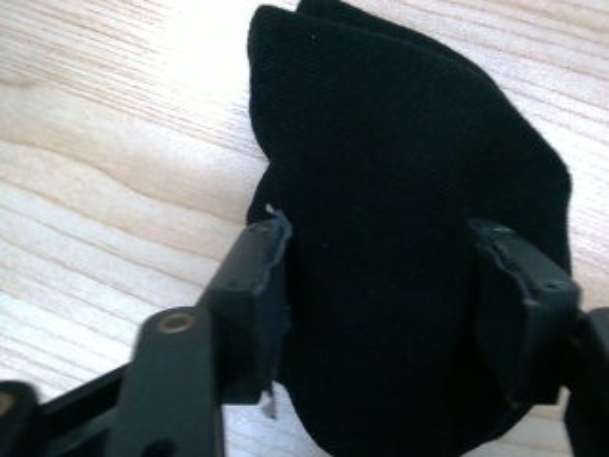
Along the viewing direction, how far away is the surface at [375, 101]? Tell me briefly.
Answer:
7.8 cm or so.
Quick one: depth of the black cloth located at [396, 160]? Tell me briefly.
Answer:
Close to 7.8 cm.
What depth would a depth sensor at the camera report for the surface at [59, 294]? Tell me briefly.
Answer:
Around 12.3 cm.
